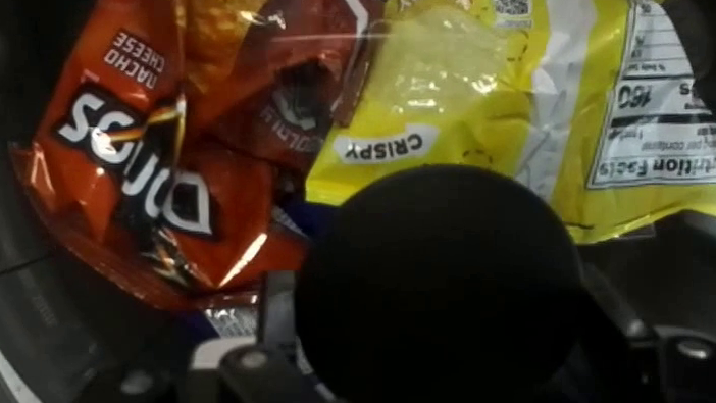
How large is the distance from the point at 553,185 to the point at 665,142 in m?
0.036

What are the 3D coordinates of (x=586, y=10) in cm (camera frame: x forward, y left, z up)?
(19.3, -5.6, 4.7)

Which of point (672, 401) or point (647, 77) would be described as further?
point (647, 77)

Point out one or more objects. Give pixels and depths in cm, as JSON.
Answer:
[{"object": "yellow bag", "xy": [540, 76], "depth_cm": 18.6}, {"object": "rounded black knob", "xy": [438, 299], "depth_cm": 14.9}]

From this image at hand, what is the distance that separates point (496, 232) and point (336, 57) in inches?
2.47

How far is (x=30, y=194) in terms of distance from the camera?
225 millimetres

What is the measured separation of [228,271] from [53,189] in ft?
0.204

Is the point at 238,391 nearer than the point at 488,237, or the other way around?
the point at 238,391

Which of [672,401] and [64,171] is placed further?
[64,171]

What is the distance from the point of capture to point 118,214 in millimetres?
206

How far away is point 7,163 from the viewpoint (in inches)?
8.79

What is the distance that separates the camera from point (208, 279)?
0.668ft

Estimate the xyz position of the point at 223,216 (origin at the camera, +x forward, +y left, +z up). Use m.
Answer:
(0.212, 0.039, -0.004)

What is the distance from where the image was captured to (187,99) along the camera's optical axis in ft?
0.662

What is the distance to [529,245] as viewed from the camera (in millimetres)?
151

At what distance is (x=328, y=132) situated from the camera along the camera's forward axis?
0.197 m

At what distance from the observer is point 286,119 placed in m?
0.202

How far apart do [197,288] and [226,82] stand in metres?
0.058
